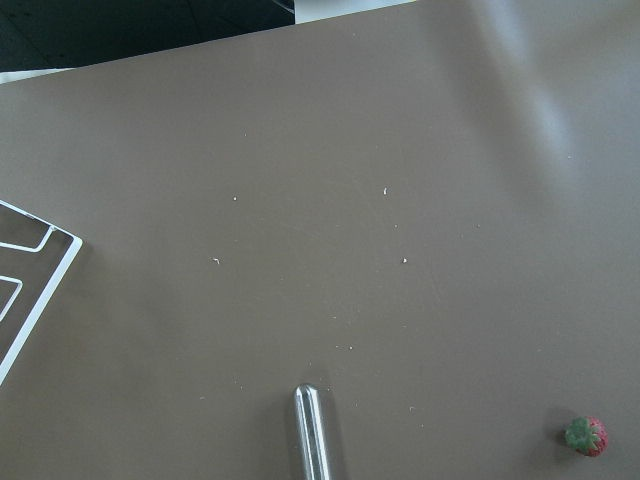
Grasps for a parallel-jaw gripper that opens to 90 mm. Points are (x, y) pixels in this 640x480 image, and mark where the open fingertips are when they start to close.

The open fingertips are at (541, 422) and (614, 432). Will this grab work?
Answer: Yes

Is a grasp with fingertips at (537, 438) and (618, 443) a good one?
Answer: Yes

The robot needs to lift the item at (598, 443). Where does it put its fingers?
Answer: [[572, 464], [583, 404]]

